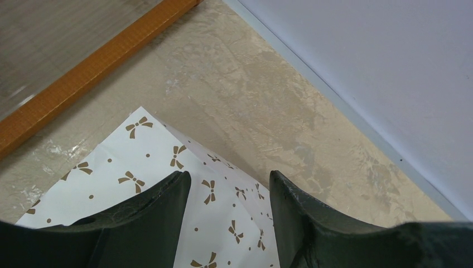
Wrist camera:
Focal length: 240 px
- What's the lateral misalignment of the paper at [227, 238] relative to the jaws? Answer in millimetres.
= left 2
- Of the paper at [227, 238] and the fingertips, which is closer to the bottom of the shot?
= the paper at [227, 238]
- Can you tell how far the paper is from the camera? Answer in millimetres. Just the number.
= 172
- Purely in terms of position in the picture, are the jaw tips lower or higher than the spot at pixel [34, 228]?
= higher
